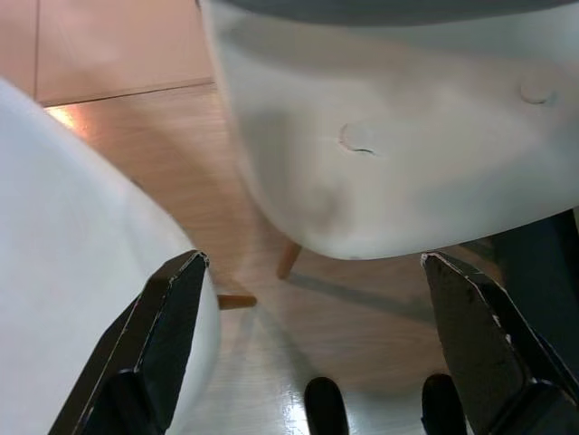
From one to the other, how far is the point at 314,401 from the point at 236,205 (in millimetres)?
419

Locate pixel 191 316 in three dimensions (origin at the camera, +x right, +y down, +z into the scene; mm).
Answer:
(-27, 27, 98)

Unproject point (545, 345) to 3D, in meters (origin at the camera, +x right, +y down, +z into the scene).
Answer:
(0.049, 0.025, 0.071)

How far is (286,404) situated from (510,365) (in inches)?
26.03

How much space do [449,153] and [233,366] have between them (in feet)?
1.749

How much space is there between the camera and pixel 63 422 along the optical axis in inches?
2.36

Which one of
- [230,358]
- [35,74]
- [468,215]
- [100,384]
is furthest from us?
[35,74]

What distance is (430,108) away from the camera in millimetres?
370

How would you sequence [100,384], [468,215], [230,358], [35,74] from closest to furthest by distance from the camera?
[100,384] < [468,215] < [230,358] < [35,74]

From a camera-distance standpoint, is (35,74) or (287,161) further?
(35,74)

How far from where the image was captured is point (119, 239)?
298mm

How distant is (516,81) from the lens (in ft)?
1.240

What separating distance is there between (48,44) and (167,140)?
0.432 metres

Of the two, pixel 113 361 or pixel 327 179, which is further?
pixel 327 179

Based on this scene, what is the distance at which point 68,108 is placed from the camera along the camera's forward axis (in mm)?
864

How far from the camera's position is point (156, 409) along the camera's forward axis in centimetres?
7.3

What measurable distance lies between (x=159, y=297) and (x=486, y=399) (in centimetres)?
7.4

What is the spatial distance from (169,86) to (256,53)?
22.92 inches

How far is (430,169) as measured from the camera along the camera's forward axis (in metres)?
0.348

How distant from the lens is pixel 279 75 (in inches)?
14.96

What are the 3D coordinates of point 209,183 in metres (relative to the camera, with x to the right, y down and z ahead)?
(-0.186, -0.072, 0.818)

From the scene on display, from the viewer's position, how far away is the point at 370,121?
0.364 meters

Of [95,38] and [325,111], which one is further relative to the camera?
[95,38]
